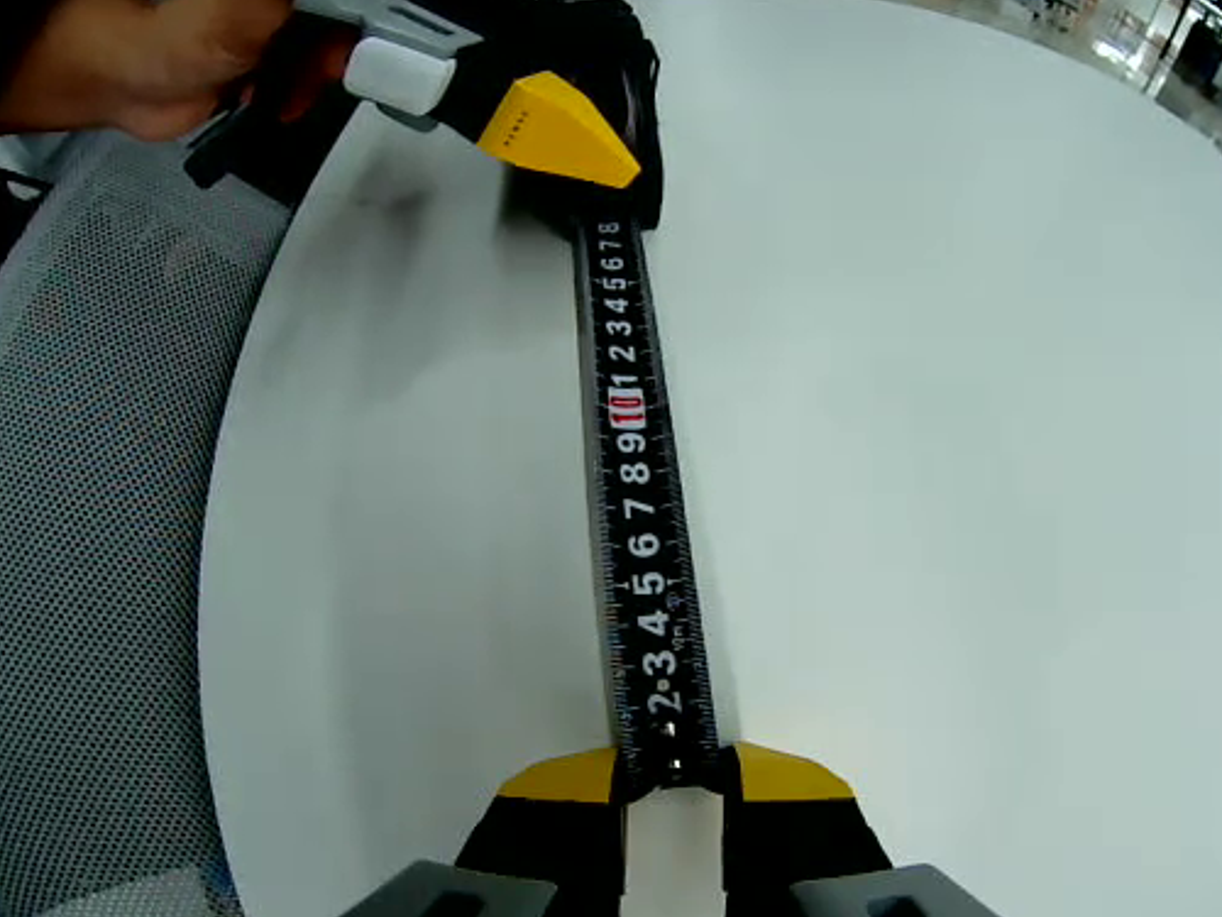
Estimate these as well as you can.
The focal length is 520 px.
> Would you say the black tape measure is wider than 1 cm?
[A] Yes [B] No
A
